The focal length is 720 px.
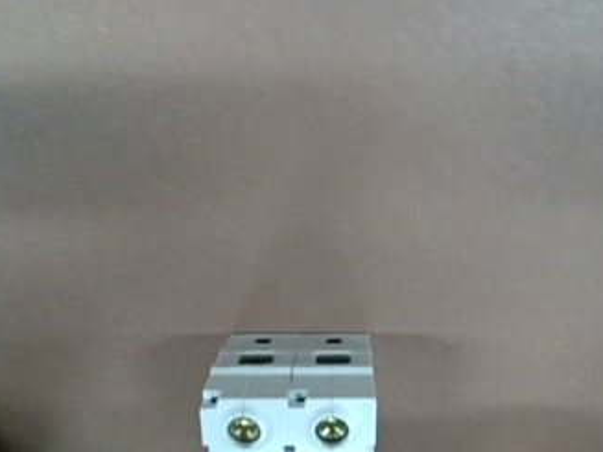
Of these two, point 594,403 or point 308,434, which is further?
point 594,403

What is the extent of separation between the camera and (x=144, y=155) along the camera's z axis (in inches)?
6.90

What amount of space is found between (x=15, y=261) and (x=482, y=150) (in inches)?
4.68

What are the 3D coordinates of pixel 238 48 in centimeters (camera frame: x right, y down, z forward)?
(-1.4, -4.0, 16.8)

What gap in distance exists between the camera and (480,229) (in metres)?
0.173

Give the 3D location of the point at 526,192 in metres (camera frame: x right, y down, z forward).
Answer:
(0.054, -0.008, 0.171)

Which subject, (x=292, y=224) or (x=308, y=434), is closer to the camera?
(x=308, y=434)

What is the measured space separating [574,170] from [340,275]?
6.2 centimetres

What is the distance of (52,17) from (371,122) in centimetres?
7.7

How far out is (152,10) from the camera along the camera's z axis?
0.550ft

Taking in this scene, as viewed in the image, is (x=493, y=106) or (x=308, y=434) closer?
(x=308, y=434)

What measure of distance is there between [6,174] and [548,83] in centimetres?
13.1

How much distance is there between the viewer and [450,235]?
174 millimetres

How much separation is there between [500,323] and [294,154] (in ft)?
0.221

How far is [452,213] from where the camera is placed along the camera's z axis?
0.173 metres

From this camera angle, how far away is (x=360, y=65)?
0.167 meters

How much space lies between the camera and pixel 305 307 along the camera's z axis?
18.1 centimetres

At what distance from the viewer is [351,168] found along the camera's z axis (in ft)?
0.566

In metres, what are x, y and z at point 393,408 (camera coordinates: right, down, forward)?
(0.025, 0.048, 0.185)

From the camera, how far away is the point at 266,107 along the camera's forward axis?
17.1cm

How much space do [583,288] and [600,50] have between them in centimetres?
5.7
